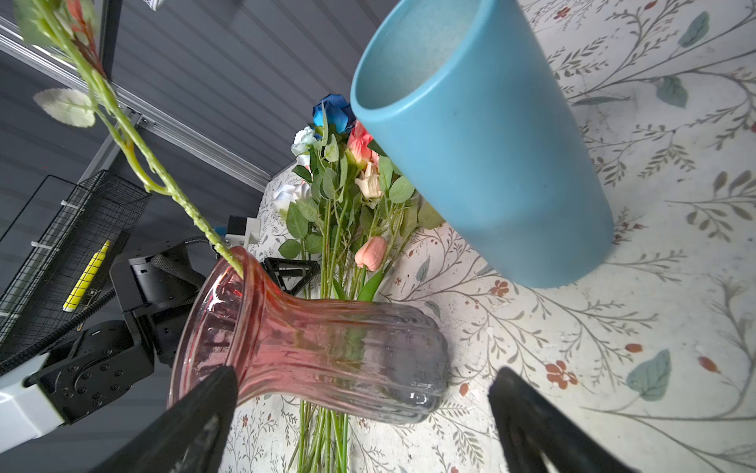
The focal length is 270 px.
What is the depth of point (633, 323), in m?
0.19
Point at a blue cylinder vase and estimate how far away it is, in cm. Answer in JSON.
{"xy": [460, 105], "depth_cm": 9.8}
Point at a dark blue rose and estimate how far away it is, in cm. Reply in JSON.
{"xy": [340, 114], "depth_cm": 38.0}
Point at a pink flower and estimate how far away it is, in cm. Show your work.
Location: (368, 257)
Opposite edges: (365, 265), (377, 236)
Apparent size = √((377 - 365)² + (265 - 236)²) = 31 px
Physical size ≈ 4.0 cm
Distance from the camera = focal length · physical size / apparent size = 270 · 4.0 / 31 = 34.8 cm
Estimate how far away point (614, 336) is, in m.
0.19
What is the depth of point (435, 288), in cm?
30.7
